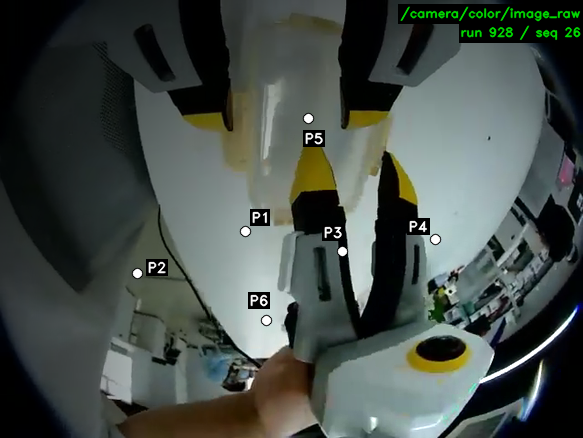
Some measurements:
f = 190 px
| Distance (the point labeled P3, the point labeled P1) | 0.217 m |
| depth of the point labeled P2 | 1.694 m |
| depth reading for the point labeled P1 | 0.294 m |
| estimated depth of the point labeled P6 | 0.588 m |
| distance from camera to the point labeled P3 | 0.098 m |
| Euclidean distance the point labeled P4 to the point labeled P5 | 0.457 m |
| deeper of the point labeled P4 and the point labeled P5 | The point labeled P4 |
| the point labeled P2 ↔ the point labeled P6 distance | 2.026 m |
